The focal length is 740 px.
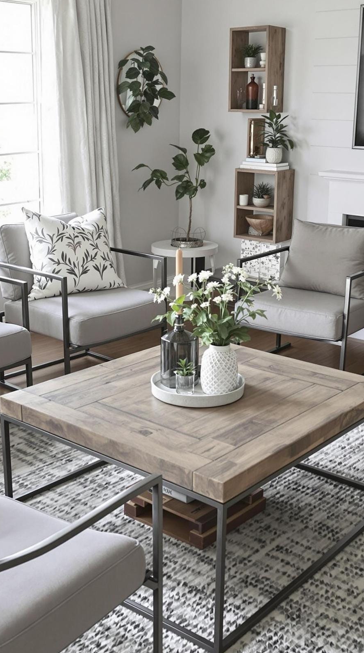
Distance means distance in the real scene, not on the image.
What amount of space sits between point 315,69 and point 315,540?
378 centimetres

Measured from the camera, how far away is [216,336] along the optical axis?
99.2 inches

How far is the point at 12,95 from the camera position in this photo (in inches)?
200

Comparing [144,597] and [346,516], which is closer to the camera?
[144,597]

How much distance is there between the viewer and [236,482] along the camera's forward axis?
203 centimetres

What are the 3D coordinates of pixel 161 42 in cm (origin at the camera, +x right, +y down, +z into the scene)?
(-17, -229, 597)

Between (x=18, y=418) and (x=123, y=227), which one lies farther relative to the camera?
(x=123, y=227)

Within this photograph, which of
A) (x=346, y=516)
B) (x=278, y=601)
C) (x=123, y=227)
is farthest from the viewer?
(x=123, y=227)

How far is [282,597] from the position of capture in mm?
2287

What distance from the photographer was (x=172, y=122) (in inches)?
246

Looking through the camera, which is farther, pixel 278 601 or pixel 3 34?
pixel 3 34

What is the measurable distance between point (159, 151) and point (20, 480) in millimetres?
3790

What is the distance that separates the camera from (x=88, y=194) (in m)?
5.32

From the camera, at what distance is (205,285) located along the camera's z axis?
2.85 meters

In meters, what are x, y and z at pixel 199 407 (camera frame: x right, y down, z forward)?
(0.06, 0.27, 2.53)

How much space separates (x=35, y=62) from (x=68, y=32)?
325 millimetres

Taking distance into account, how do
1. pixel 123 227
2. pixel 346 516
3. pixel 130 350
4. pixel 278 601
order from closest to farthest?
pixel 278 601 → pixel 346 516 → pixel 130 350 → pixel 123 227

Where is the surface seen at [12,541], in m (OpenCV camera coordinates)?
(-0.41, 0.51, 1.78)

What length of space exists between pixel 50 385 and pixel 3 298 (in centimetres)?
187

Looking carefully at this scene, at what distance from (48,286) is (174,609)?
7.63ft

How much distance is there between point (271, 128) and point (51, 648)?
469 cm

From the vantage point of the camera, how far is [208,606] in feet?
7.42

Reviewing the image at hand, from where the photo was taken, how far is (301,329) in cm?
419
